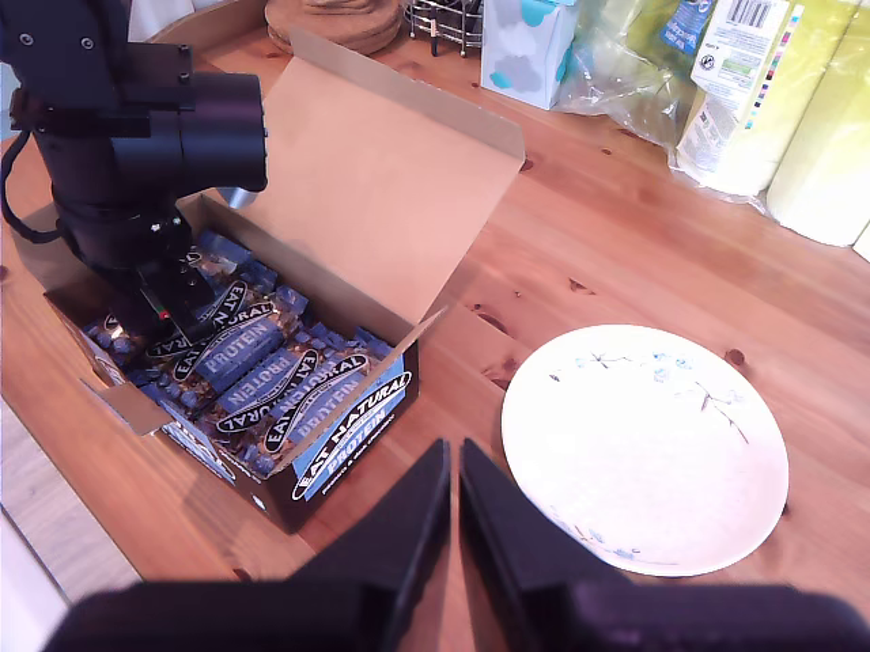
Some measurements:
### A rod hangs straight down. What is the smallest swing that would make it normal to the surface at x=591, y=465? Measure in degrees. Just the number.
1

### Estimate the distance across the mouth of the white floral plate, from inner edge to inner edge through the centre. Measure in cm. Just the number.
17.7

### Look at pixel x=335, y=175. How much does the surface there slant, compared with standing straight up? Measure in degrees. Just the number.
62

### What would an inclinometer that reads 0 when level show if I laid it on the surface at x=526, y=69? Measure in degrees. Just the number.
87

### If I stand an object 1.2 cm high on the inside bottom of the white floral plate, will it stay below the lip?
Yes.

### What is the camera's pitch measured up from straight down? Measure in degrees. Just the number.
39

